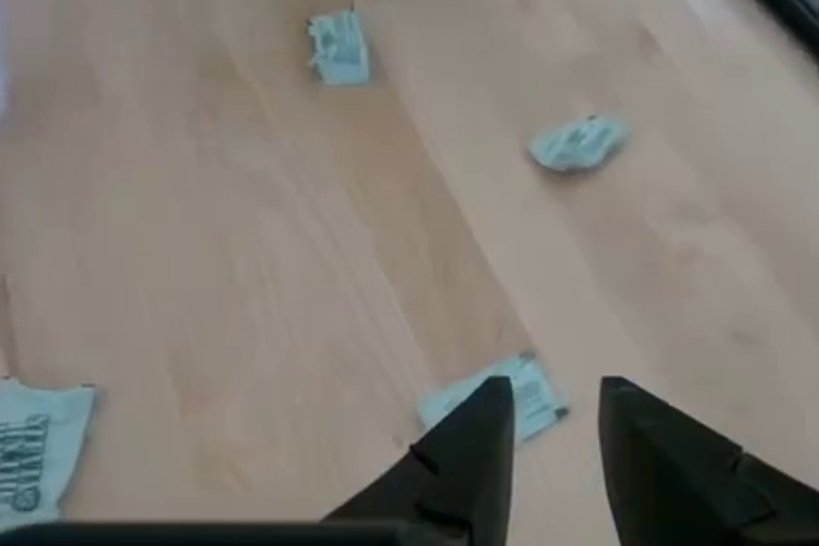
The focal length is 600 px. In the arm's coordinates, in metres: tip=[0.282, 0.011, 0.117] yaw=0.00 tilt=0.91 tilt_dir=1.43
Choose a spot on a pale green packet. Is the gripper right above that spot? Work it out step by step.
Pale green packet: pixel (30, 430)
Spot straight below the gripper: (461, 529)
Offset right in the image: about -0.153 m
Offset up in the image: about 0.026 m
Image right, in the arm's axes = (cos(yaw), sin(yaw)) = (cos(0.00), sin(0.00)) = (1.000, 0.000)
Image up, in the arm's axes = (-sin(yaw), cos(yaw)) = (0.000, 1.000)
Move = offset right * image right + offset up * image up = -0.153 * (1.000, 0.000) + 0.026 * (0.000, 1.000) = (-0.153, 0.026) m
Goal = tip + move = (0.282, 0.011) + (-0.153, 0.026) = (0.129, 0.037) m
Distance to move = sqrt((-0.153)^2 + 0.026^2) = 0.155 m
Lined up (within 0.02 m)? 0.155 >= 0.02, so no
